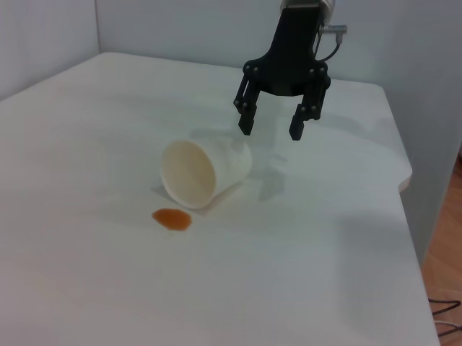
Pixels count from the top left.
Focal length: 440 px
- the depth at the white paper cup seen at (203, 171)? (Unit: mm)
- 461 mm
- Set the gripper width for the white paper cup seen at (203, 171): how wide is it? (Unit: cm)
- 6.7 cm
